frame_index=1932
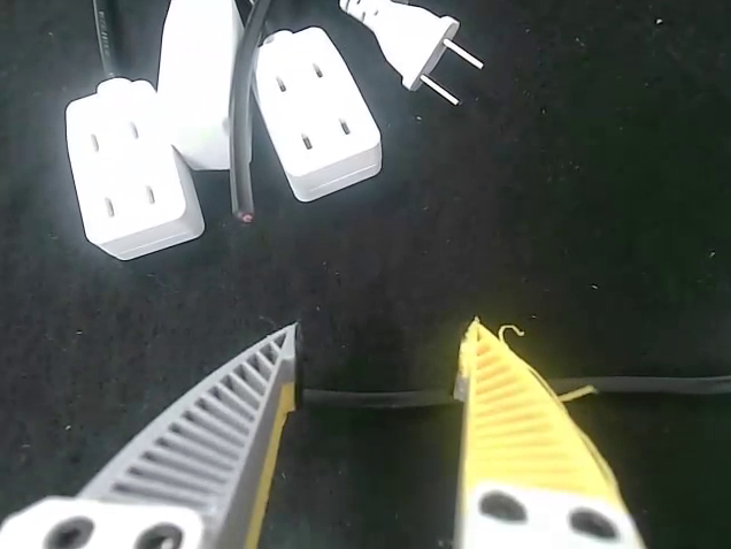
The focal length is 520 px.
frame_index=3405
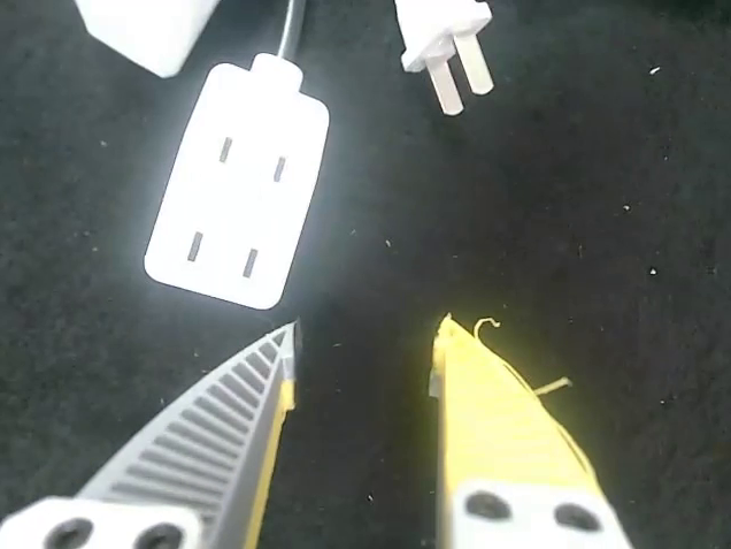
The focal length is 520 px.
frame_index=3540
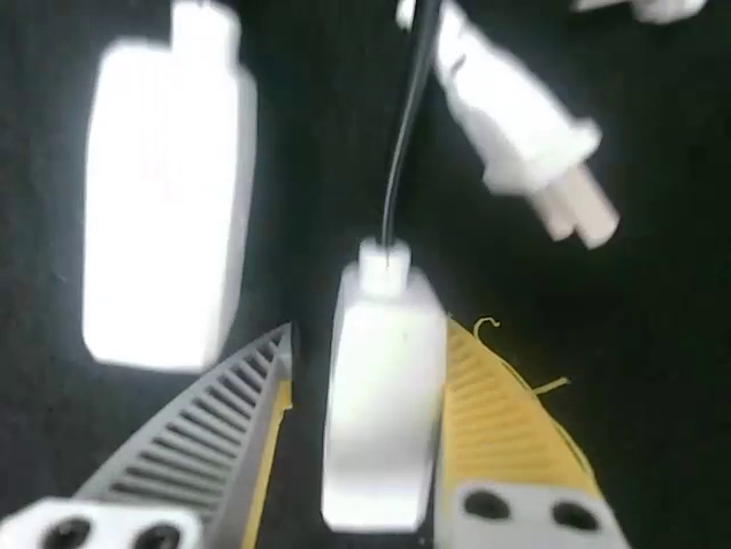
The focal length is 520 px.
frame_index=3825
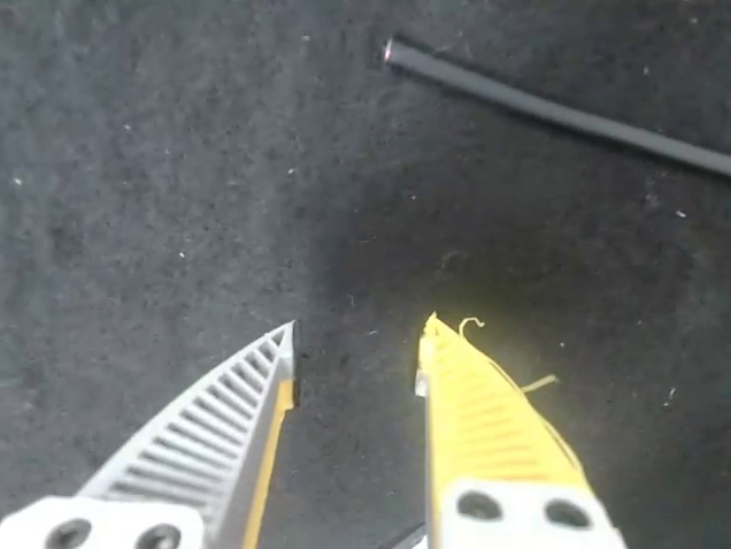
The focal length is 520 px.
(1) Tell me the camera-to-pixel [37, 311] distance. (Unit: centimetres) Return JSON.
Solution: {"result_cm": 13.2}
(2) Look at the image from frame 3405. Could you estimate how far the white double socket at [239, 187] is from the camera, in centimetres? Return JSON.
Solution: {"result_cm": 11.0}
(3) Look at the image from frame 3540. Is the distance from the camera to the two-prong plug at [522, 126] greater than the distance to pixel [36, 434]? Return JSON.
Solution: {"result": false}
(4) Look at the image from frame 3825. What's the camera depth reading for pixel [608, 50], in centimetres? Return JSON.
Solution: {"result_cm": 11.0}
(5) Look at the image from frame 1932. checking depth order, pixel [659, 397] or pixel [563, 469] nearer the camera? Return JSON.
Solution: {"result": "pixel [563, 469]"}
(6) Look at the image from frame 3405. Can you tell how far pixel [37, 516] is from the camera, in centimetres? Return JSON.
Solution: {"result_cm": 6.8}
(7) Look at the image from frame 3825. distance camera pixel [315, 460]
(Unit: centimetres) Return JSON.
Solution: {"result_cm": 15.6}
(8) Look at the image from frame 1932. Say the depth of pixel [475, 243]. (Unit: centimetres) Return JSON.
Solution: {"result_cm": 16.6}
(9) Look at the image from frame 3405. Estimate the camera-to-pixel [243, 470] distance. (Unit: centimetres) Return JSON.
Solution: {"result_cm": 8.4}
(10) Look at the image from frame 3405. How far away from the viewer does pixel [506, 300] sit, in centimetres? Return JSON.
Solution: {"result_cm": 15.7}
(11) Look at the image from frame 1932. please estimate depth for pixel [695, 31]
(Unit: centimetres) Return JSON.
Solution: {"result_cm": 18.4}
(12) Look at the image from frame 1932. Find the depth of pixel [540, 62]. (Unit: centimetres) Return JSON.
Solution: {"result_cm": 18.1}
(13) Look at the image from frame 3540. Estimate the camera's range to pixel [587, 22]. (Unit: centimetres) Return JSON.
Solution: {"result_cm": 9.1}
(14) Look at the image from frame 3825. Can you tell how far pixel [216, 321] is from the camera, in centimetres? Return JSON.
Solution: {"result_cm": 13.5}
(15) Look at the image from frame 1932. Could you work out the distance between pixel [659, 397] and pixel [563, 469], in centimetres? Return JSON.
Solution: {"result_cm": 9.1}
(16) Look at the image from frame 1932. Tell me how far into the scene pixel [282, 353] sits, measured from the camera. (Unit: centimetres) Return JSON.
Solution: {"result_cm": 11.3}
